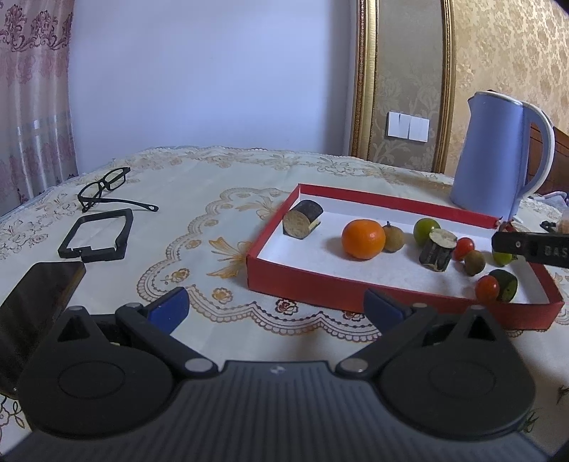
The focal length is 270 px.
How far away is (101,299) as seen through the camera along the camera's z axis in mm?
186

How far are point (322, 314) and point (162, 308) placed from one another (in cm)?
12.7

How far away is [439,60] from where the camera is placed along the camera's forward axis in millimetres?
707

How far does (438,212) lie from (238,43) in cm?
88.0

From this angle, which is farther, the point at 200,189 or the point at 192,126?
the point at 192,126

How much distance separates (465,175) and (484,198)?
5.9 cm

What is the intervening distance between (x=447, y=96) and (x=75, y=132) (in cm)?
158.4

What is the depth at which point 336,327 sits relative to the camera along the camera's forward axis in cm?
18.1

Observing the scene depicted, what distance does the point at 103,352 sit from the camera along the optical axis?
57mm

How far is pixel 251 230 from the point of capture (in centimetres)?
30.2

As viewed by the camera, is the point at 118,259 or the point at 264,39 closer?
the point at 118,259

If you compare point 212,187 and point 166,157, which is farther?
point 166,157

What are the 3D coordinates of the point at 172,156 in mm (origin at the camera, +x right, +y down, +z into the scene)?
(-265, -174, 623)

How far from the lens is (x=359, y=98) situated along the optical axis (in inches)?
31.00

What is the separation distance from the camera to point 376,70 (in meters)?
0.75

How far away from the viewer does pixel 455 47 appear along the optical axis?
2.176 ft

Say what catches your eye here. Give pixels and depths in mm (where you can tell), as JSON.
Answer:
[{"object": "dark phone", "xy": [31, 302]}, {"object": "red tray", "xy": [356, 288], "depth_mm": 178}, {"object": "blue kettle", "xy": [498, 171], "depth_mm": 330}]

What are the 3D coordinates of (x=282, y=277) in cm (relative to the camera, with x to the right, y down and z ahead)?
(0.5, 3.9, 19.5)
